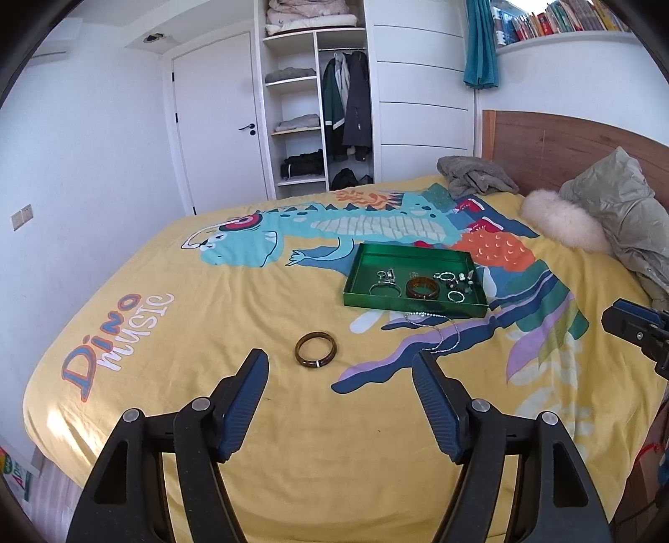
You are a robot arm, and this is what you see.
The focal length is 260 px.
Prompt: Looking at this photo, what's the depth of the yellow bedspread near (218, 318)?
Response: around 20.5in

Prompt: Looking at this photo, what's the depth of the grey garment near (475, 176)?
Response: around 34.1in

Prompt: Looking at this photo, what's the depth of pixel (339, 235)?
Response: around 31.9in

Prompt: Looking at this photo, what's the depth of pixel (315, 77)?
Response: around 51.0in

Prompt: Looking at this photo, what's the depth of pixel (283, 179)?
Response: around 71.0in

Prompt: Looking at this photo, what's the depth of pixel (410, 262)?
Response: around 25.9in

